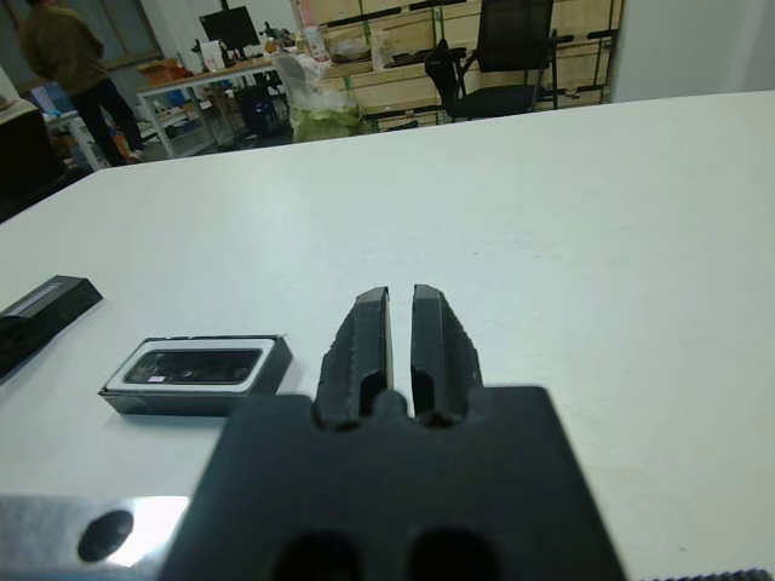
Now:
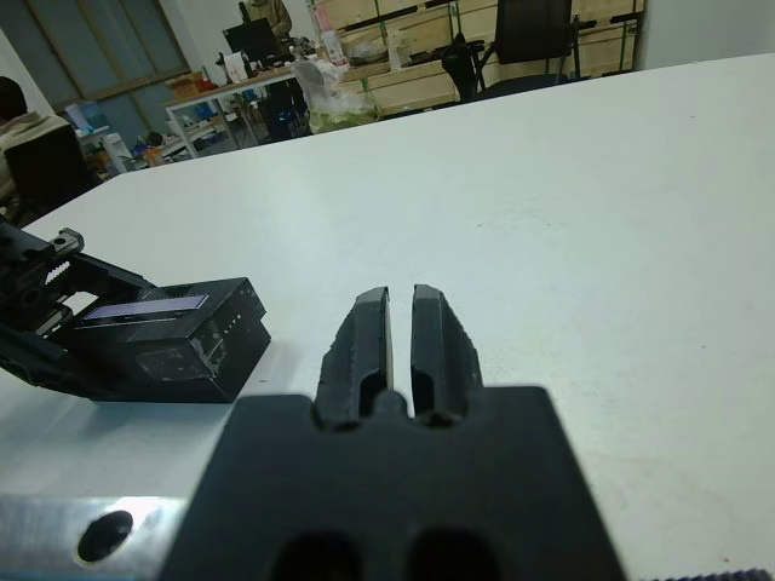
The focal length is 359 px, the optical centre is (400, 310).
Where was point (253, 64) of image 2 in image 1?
[231, 53]
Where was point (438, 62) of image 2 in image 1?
[421, 65]
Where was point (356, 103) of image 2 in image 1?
[338, 101]
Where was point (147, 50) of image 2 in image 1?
[118, 32]
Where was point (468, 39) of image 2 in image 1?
[450, 45]
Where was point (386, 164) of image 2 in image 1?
[382, 180]
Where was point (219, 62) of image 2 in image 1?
[195, 49]
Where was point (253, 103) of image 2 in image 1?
[229, 92]
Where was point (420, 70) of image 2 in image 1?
[403, 72]
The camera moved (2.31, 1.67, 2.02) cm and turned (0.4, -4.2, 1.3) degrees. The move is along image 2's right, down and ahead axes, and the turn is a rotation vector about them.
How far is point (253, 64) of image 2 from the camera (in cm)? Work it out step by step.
In image 1: (231, 53)
Lens distortion: small
With the camera's turn undone = (231, 53) rotated by (-0.4, 4.2, -1.3) degrees = (257, 68)
Shift in x = 257 - 253 = 4 px, too small to triangulate
Estimated depth ~ 341.0 cm
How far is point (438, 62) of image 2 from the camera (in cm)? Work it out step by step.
In image 1: (421, 65)
Lens distortion: small
With the camera's turn undone = (421, 65) rotated by (-0.4, 4.2, -1.3) degrees = (442, 66)
Shift in x = 442 - 438 = 4 px, too small to triangulate
Estimated depth ~ 223.1 cm
